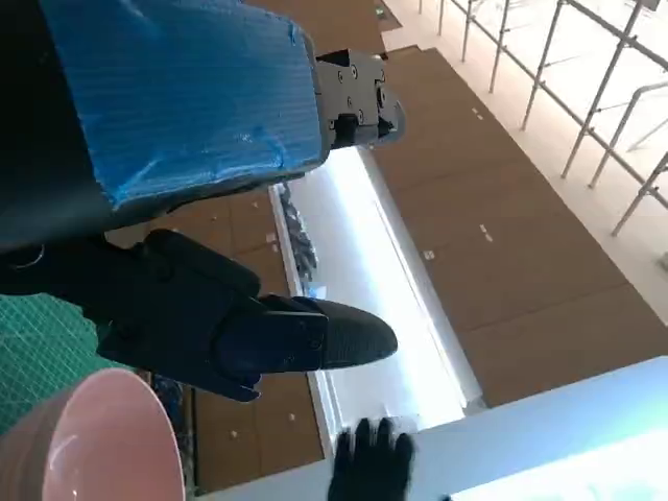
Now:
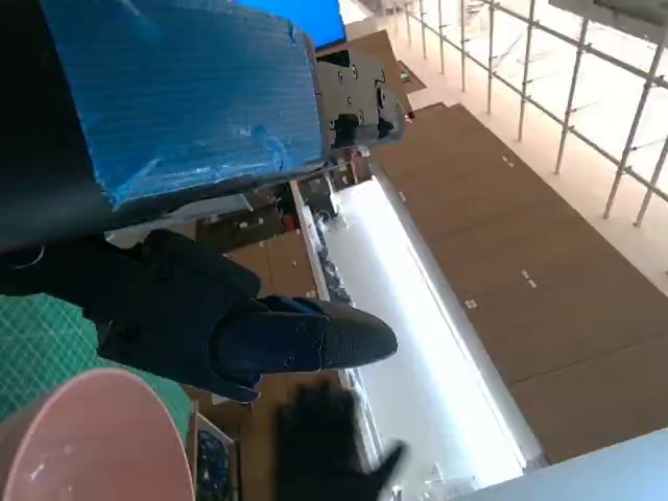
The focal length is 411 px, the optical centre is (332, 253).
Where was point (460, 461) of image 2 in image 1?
[407, 401]
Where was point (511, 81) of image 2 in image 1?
[489, 29]
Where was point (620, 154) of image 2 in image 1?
[585, 115]
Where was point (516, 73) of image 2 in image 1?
[494, 20]
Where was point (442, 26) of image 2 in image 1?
out of view
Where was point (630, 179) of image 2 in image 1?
[592, 140]
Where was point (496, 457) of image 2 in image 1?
[440, 398]
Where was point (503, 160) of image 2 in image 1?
[473, 112]
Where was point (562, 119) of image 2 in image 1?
[534, 73]
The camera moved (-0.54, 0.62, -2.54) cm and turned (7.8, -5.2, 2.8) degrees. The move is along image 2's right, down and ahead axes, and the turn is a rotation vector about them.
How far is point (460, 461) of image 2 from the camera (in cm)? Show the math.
Same point in image 1: (407, 401)
Lens distortion: small
Without the rotation = (407, 401) rotated by (-7.8, 5.2, -2.8) degrees = (462, 467)
Shift in y = 467 − 461 = 6 px, too small to triangulate
Estimated depth ≈ 173.7 cm
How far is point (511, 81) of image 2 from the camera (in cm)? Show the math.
Same point in image 1: (489, 29)
Lens distortion: small
Without the rotation = (489, 29) rotated by (-7.8, 5.2, -2.8) degrees = (512, 82)
Shift in x = 512 − 511 = 1 px, too small to triangulate
Estimated depth ≈ 337.2 cm
